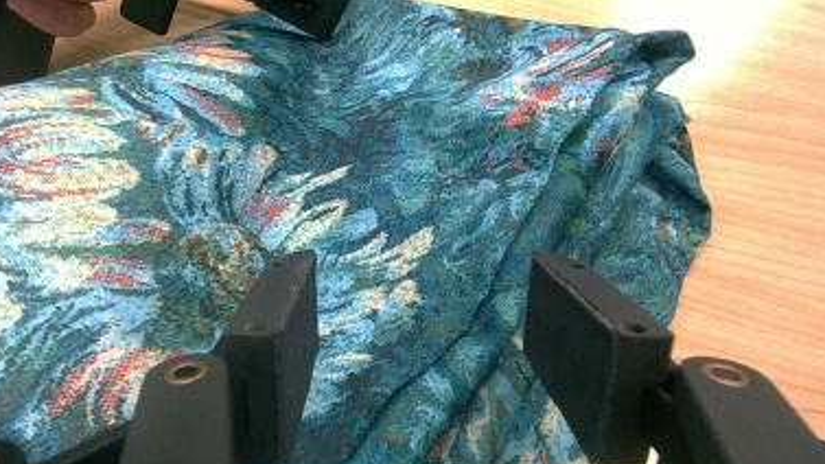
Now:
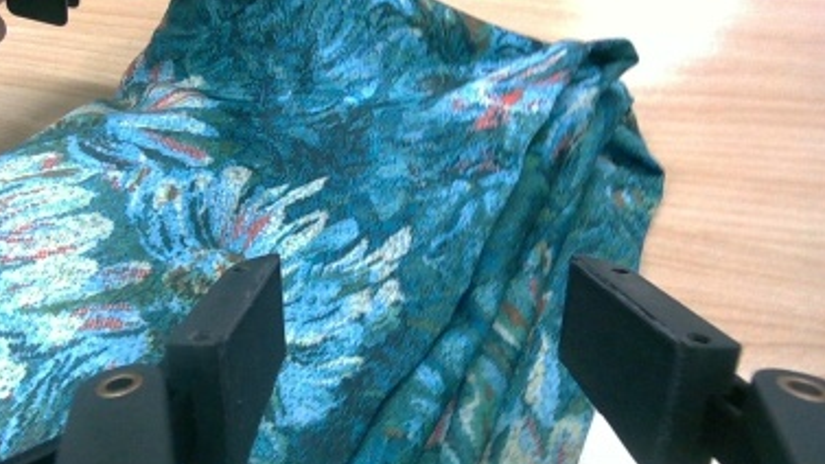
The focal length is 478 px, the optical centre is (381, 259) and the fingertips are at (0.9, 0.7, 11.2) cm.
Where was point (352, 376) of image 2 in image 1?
[360, 372]
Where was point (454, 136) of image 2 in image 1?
[483, 132]
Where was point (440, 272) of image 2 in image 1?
[460, 276]
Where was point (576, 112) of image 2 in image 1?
[620, 111]
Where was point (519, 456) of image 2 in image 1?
out of view
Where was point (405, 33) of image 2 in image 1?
[446, 34]
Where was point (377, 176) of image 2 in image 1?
[402, 168]
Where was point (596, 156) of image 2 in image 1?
[641, 176]
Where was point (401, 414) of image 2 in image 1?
[404, 420]
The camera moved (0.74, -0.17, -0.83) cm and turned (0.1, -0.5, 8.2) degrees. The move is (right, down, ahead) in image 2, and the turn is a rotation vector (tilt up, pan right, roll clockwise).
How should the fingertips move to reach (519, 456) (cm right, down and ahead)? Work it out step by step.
Same point in image 1: out of view, so can't triangulate
Estimated depth ≈ 12.0 cm
Right of the camera = (x - centre x) × depth / focal length = (519 - 381) × 12.0 / 478 = 3.5 cm
Down from the camera = (y - centre y) × depth / focal length = (456 - 259) × 12.0 / 478 = 4.9 cm
Offset = (right, down, depth) - fingertips = (3.5, 4.9, 12.0) - (0.9, 0.7, 11.2) = (2.6, 4.2, 0.8) cm
Between the fingers? no
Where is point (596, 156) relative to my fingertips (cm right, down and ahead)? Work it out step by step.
Same point in image 1: (641, 176)
Lens distortion: small
Corrected for the turn = (641, 176) rotated by (-0.1, 0.5, -8.2) degrees = (632, 140)
Disparity in x = 632 - 596 = 36 px
Pixels from centre = 632 - 381 = 251 px
Depth = (focal length × move right - pixels from centre × move ahead) / disparity = (478 × 0.74 - 251 × (-0.83)) / 36 = (353.72 - (-208.33)) / 36 = 562.05 / 36 = 15.6 cm
Right of the camera = (x - centre x) × depth / focal length = (596 - 381) × 15.6 / 478 = 7.0 cm
Down from the camera = (y - centre y) × depth / focal length = (156 - 259) × 15.6 / 478 = -3.4 cm
Offset = (right, down, depth) - fingertips = (7.0, -3.4, 15.6) - (0.9, 0.7, 11.2) = (6.1, -4.1, 4.4) cm
Between the fingers? no
